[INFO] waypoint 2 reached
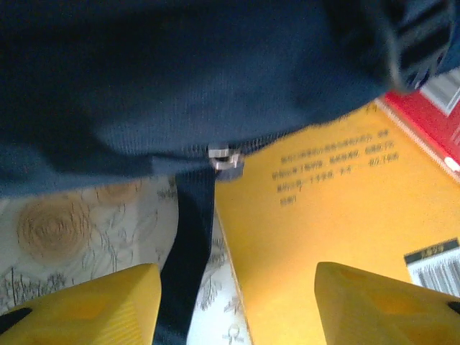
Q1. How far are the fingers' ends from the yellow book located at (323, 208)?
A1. ~0.072 m

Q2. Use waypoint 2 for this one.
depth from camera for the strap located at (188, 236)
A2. ~0.155 m

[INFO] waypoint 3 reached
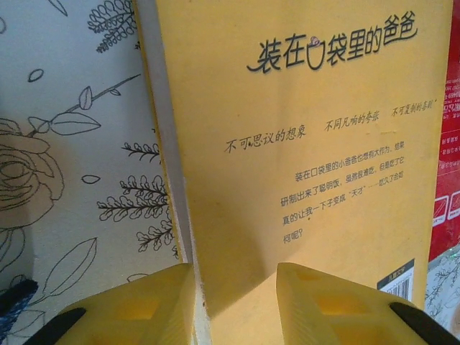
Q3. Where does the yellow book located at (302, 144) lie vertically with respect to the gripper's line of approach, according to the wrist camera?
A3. 0.039 m up

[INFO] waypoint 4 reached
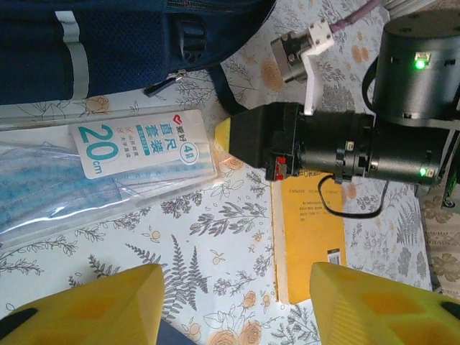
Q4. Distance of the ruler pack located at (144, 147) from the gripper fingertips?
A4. ~0.190 m

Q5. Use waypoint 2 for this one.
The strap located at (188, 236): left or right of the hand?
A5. Left

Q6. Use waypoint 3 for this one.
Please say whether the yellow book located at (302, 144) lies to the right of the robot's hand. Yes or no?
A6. Yes

